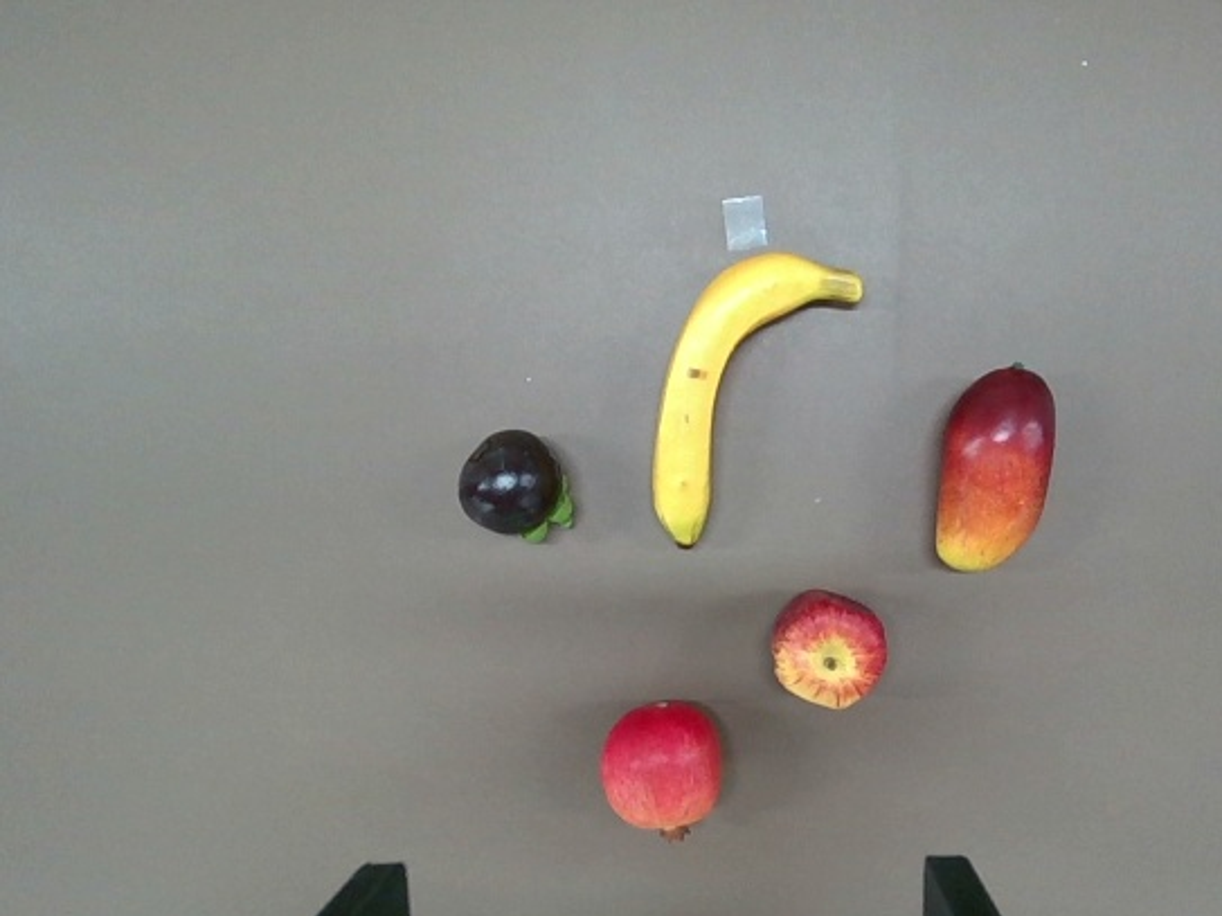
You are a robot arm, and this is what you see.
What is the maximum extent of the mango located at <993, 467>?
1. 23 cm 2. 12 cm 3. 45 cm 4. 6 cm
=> 2
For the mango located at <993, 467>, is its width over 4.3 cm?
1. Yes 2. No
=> 1
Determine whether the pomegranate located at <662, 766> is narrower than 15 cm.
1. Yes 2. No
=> 1
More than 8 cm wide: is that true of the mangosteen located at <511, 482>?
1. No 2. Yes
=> 1
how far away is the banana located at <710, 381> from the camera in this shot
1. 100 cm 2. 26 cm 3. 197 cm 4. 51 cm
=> 4
